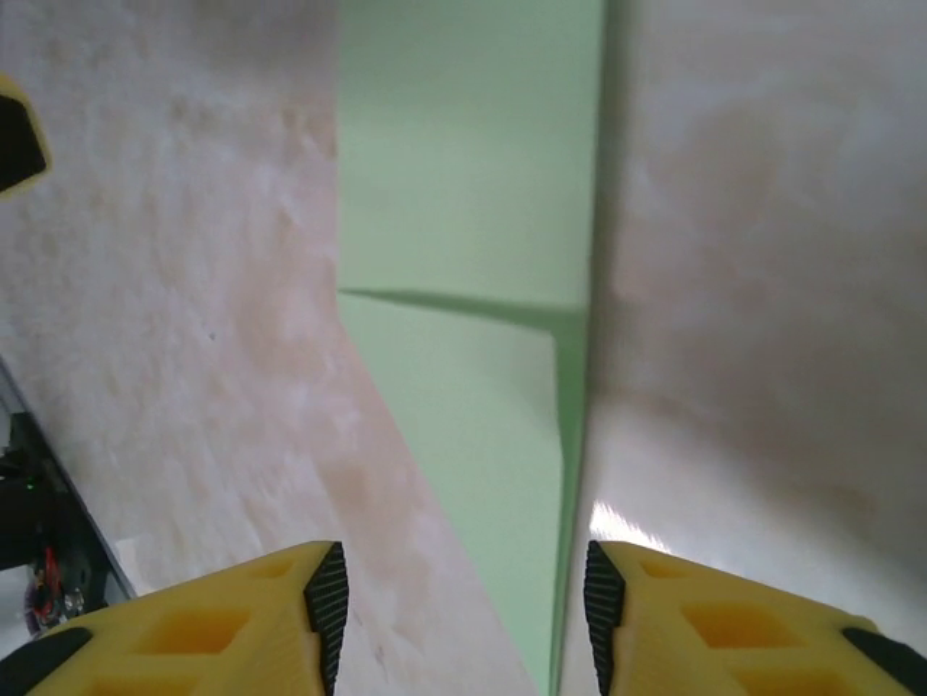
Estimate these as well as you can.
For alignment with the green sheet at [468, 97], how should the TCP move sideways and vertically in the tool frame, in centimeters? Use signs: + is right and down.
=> 0.1, -6.8
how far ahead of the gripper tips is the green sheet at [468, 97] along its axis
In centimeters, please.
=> 10.2
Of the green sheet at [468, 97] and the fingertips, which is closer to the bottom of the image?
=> the fingertips
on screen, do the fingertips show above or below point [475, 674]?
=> above
